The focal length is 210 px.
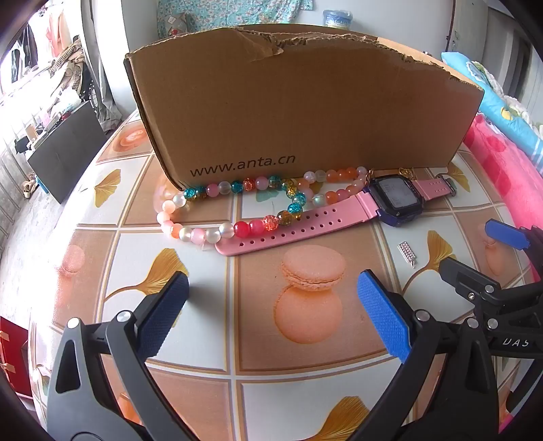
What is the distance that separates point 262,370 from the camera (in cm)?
8.8

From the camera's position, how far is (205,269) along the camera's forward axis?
4.88 inches

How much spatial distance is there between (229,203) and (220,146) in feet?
0.144

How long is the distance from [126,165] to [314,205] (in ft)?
0.704

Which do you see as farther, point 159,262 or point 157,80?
point 159,262

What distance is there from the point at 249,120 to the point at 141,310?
119 millimetres

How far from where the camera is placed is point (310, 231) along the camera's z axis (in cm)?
13.5

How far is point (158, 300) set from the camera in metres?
0.078

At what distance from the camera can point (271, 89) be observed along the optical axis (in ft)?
0.336

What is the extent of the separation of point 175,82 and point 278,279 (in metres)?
0.130

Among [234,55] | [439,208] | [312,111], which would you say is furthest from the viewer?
[439,208]

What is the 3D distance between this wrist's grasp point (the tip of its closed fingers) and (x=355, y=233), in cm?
6.2

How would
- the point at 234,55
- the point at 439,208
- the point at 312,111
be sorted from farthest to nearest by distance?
the point at 439,208
the point at 312,111
the point at 234,55

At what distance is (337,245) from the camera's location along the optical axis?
0.424 feet

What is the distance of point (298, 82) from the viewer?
0.325 feet

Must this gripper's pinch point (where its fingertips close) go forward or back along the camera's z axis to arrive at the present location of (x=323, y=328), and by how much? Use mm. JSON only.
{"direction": "back", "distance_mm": 29}

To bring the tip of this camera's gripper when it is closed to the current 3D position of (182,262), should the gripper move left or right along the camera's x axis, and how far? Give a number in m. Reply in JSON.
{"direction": "left", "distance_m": 0.060}

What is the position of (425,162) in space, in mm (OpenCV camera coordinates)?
(162, -56, 169)

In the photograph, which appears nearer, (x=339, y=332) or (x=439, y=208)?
(x=339, y=332)

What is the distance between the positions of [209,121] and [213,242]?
0.254 feet

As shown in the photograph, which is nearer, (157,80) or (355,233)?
(157,80)

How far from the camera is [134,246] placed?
134mm

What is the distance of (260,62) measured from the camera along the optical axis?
89 millimetres

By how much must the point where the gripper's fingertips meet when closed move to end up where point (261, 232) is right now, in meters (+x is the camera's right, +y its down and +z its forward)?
(-0.006, -0.024, 0.002)

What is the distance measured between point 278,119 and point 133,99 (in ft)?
5.779

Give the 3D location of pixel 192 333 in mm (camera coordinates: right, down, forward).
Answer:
(-46, 68, 100)

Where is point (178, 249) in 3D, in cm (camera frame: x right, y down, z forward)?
(-6.5, 2.3, 13.3)
